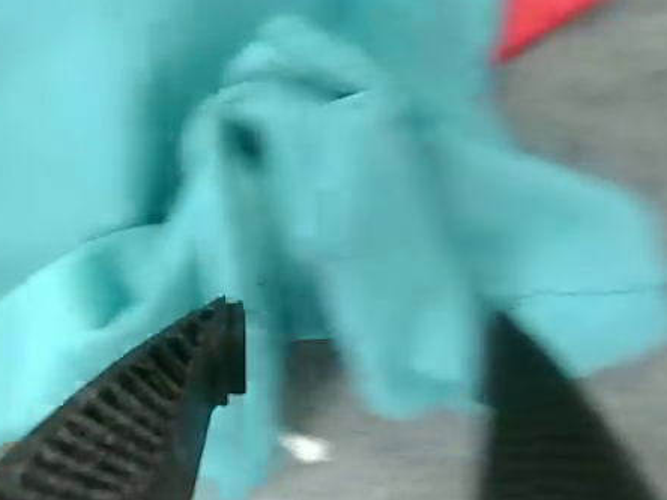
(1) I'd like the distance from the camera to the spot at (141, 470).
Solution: approximately 8.7 centimeters
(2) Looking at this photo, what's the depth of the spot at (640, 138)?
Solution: approximately 19.5 centimeters
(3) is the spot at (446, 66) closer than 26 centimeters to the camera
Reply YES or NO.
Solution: YES
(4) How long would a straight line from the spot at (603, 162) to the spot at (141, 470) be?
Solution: approximately 15.8 centimeters
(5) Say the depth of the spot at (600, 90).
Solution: approximately 19.2 centimeters
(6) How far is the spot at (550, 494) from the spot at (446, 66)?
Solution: approximately 12.7 centimeters
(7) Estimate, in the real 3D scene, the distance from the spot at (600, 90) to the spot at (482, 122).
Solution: approximately 3.3 centimeters
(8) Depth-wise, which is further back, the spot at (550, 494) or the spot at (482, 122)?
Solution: the spot at (482, 122)
